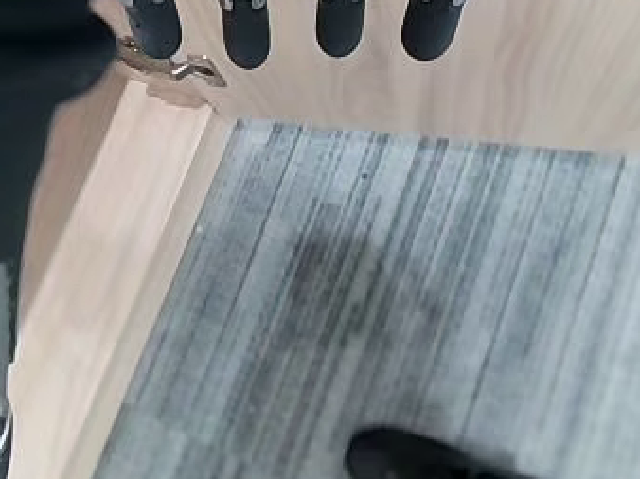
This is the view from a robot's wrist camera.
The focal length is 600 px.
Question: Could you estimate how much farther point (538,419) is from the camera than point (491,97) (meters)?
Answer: Estimated 0.093 m.

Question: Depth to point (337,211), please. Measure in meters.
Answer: I'd say 0.674 m.

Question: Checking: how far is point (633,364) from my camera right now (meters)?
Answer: The depth is 0.616 m.

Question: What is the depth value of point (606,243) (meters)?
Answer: Close to 0.637 m.

